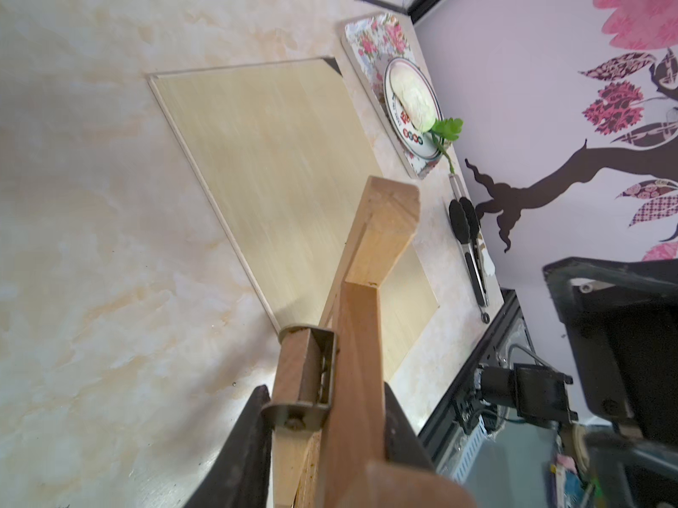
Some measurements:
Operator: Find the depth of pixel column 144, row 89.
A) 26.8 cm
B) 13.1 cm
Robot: A
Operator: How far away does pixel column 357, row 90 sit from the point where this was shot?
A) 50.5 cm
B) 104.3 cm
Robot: A
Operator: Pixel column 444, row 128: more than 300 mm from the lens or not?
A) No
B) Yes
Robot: B
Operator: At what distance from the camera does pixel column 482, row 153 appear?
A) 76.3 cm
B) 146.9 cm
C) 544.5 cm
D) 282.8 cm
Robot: A
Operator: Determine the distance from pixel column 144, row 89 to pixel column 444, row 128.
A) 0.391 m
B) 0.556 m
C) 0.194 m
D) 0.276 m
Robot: B
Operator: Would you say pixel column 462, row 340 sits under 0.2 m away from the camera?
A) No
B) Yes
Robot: A
